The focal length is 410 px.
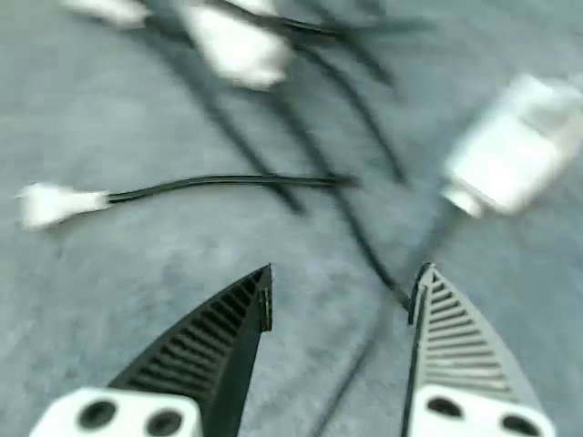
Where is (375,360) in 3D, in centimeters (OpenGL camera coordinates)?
(4.0, -6.8, -19.5)

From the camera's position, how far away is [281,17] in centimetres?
19.6

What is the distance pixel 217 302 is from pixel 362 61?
0.134 m

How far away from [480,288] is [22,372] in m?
0.251

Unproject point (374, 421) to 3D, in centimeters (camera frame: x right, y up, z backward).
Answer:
(4.0, -9.7, -19.7)

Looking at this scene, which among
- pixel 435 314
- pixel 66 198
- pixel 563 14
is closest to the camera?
pixel 435 314

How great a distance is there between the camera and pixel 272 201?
0.659 feet

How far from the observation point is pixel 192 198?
0.209 metres

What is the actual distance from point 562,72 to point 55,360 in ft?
0.950

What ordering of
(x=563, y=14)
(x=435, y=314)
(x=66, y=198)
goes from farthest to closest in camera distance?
1. (x=66, y=198)
2. (x=563, y=14)
3. (x=435, y=314)

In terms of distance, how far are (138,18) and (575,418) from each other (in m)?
0.278

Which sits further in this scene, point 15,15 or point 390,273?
point 15,15

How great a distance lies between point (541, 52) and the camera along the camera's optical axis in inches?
6.86

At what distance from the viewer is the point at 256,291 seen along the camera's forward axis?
0.118 m

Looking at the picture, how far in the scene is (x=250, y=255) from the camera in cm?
20.4

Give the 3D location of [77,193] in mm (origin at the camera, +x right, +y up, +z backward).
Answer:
(-114, 13, -221)

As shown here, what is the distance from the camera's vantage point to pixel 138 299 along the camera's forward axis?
8.57 inches

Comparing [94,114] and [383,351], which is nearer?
[383,351]

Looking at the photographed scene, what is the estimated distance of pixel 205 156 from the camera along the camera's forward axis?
20.7cm

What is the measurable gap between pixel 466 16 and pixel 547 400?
17.2cm

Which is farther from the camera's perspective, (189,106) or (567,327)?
(189,106)

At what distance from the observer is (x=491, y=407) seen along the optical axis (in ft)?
0.242

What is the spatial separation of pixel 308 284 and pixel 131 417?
133 mm
